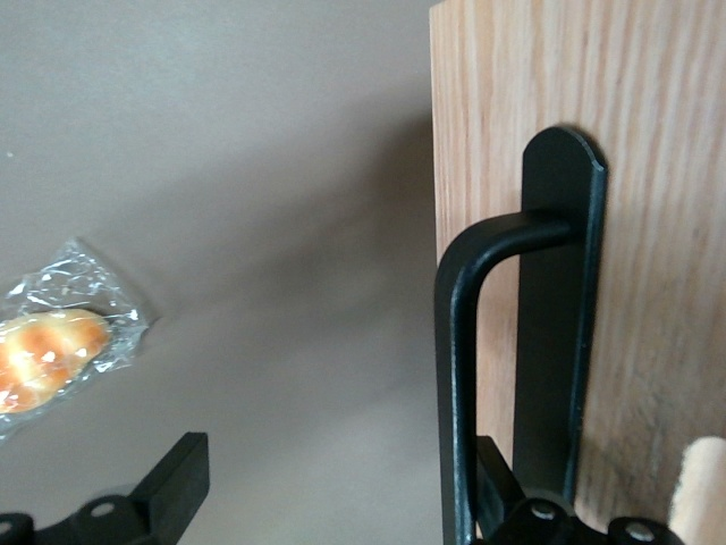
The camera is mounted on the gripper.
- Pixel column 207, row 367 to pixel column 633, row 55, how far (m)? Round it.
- 0.35 meters
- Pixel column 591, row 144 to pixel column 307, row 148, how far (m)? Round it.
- 0.24 meters
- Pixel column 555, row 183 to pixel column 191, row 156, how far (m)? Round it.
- 0.26 meters
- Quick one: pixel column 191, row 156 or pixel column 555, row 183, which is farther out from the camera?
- pixel column 191, row 156
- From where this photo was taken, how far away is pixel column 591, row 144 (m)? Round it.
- 0.11 meters
